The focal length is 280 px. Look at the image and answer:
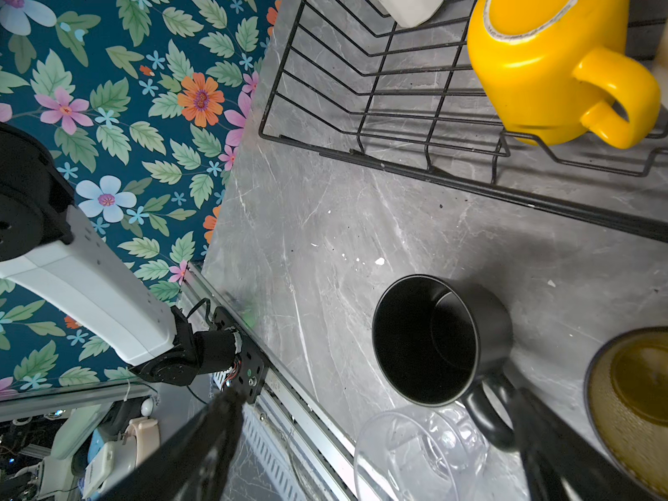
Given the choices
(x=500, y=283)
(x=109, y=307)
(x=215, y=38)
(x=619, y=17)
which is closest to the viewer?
(x=619, y=17)

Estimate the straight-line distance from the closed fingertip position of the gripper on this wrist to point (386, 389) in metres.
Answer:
0.236

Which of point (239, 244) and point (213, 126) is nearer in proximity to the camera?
point (239, 244)

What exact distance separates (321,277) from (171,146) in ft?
1.634

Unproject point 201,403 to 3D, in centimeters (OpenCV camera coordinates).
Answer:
(-24.1, 26.8, 57.4)

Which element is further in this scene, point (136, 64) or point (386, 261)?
point (136, 64)

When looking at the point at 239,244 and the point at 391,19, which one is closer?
the point at 391,19

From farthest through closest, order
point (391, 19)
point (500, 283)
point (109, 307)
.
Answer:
point (391, 19) → point (109, 307) → point (500, 283)

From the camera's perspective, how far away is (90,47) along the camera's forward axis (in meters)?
0.558

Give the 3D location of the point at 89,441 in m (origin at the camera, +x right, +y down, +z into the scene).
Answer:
(-0.625, 0.463, 0.848)

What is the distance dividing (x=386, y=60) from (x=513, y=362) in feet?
1.236

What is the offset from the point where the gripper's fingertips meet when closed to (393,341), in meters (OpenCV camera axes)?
(0.038, 0.022, 0.131)

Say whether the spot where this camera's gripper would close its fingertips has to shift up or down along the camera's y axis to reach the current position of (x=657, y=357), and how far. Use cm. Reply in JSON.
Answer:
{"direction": "down", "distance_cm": 2.0}

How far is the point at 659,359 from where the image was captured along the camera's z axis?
15.8 cm

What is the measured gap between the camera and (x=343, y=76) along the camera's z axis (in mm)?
438

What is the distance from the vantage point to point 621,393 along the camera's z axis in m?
0.168

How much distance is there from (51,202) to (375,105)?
0.345 metres

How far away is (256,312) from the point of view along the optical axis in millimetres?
511

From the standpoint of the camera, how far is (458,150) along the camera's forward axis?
0.282 meters

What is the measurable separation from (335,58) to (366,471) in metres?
0.546

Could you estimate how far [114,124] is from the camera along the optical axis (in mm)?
608

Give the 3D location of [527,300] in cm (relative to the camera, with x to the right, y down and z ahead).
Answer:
(16.4, 4.0, 21.9)

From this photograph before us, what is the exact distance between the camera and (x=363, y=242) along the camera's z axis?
36.0cm

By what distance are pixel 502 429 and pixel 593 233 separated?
154mm

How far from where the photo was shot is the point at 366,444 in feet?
1.024

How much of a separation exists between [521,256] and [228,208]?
0.585m

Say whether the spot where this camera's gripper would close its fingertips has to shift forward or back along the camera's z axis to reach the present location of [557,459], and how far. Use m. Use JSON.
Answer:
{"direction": "back", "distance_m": 0.031}
